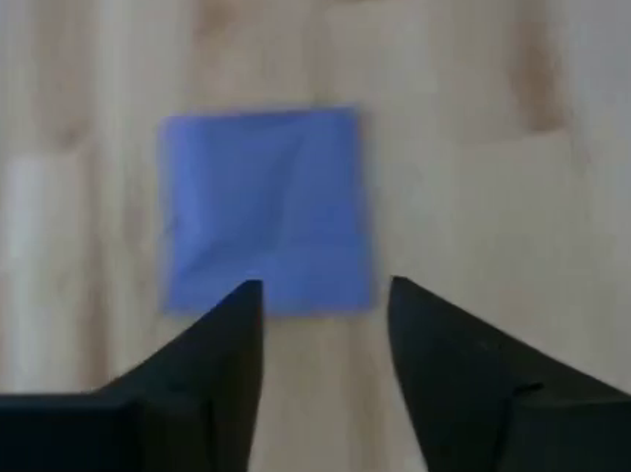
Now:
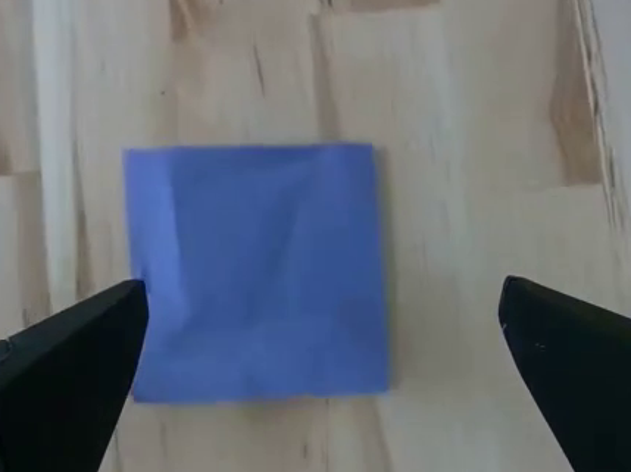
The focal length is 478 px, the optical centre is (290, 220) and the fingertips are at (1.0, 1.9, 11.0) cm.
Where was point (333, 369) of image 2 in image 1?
[322, 287]
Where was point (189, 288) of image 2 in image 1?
[210, 224]
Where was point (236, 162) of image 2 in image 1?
[245, 125]
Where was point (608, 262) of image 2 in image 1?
[568, 197]
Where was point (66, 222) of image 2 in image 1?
[118, 175]
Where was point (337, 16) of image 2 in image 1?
[328, 8]
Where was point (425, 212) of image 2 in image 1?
[401, 161]
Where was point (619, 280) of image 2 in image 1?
[579, 211]
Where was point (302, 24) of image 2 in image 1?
[299, 16]
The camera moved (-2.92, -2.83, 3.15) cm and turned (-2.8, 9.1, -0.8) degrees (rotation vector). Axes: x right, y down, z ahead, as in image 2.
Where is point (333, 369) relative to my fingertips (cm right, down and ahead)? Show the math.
In image 1: (322, 287)
Lens distortion: small
With the camera's turn undone = (322, 287) rotated by (2.8, -9.1, 0.8) degrees = (245, 263)
Parallax in y = 263 − 369 = -106 px
Pixels from centre = 263 − 220 = 43 px
Depth = (focal length × move down − pixels from centre × move ahead) ÷ parallax = (478 × (-2.83) − 43 × 3.15) ÷ (-106) = (-1352.74 − 135.45) ÷ (-106) = -1488.19 ÷ (-106) = 14.0 cm
Right of the camera = (x − centre x) × depth ÷ focal length = (333 − 290) × 14.0 ÷ 478 = 1.3 cm
Down from the camera = (y − centre y) × depth ÷ focal length = (369 − 220) × 14.0 ÷ 478 = 4.4 cm
Offset = (right, down, depth) − fingertips = (1.3, 4.4, 14.0) − (1.0, 1.9, 11.0) = (0.3, 2.5, 3.0) cm
Is that point where the fingertips would close? no
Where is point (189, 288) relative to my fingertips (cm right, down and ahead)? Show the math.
In image 1: (210, 224)
Lens distortion: small
With the camera's turn undone = (210, 224) rotated by (2.8, -9.1, 0.8) degrees = (129, 199)
Parallax in y = 199 − 288 = -89 px
Pixels from centre = 199 − 220 = -21 px
Depth = (focal length × move down − pixels from centre × move ahead) ÷ parallax = (478 × (-2.83) − (-21) × 3.15) ÷ (-89) = (-1352.74 − (-66.15)) ÷ (-89) = -1286.59 ÷ (-89) = 14.5 cm
Right of the camera = (x − centre x) × depth ÷ focal length = (189 − 290) × 14.5 ÷ 478 = -3.1 cm
Down from the camera = (y − centre y) × depth ÷ focal length = (288 − 220) × 14.5 ÷ 478 = 2.1 cm
Offset = (right, down, depth) − fingertips = (-3.1, 2.1, 14.5) − (1.0, 1.9, 11.0) = (-4.1, 0.2, 3.5) cm
Is that point where the fingertips would close? no
